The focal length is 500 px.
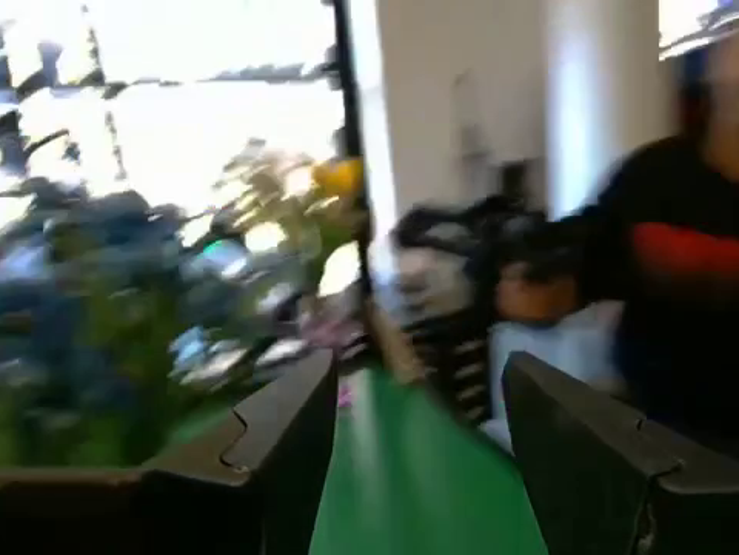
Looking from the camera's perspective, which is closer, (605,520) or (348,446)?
(605,520)

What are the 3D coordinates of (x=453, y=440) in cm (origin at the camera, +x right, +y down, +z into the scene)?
(10.0, 19.4, 58.9)

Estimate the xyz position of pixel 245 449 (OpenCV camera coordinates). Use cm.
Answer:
(-1.5, 2.1, 6.2)

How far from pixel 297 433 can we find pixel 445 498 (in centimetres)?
47.6

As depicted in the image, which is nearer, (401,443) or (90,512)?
(90,512)

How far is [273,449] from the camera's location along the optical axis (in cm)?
6.2

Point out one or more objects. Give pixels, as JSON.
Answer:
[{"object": "blurred person", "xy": [722, 264]}]

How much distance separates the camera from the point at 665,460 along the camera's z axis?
5.9 cm

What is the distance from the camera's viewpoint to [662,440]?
2.55 inches

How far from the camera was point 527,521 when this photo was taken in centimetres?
45.7

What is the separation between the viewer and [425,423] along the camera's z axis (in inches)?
24.85

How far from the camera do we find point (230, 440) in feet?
0.212

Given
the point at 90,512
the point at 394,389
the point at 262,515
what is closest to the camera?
the point at 90,512

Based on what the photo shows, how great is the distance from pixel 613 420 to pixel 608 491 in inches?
0.40

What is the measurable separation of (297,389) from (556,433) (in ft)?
0.140

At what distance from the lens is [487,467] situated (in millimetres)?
533

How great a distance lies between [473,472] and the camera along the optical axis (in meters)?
0.530
